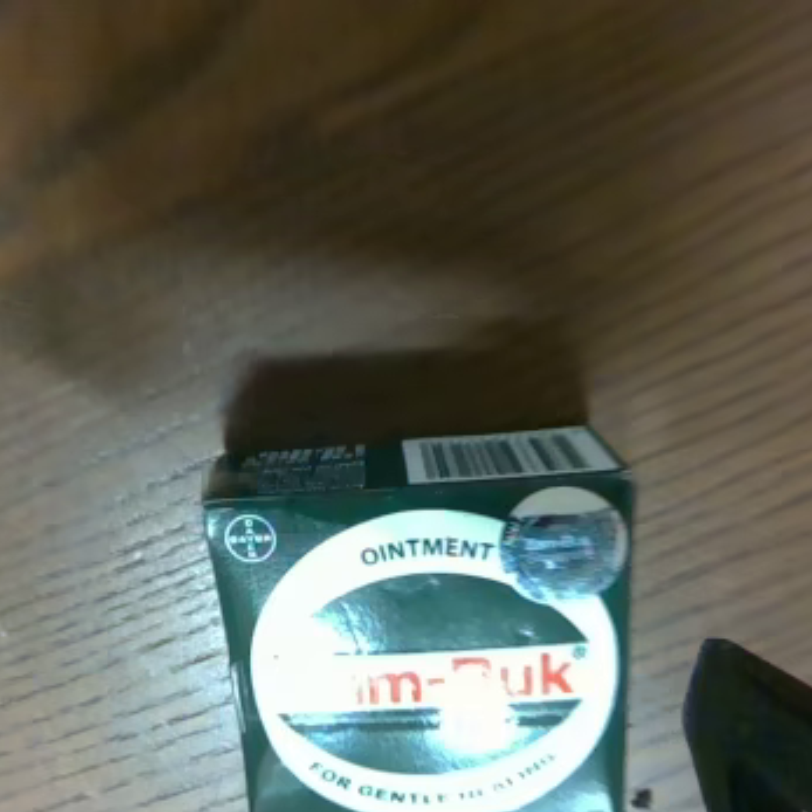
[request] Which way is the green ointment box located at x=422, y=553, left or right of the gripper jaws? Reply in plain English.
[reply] Compared with the jaws, the green ointment box located at x=422, y=553 is off to the right.
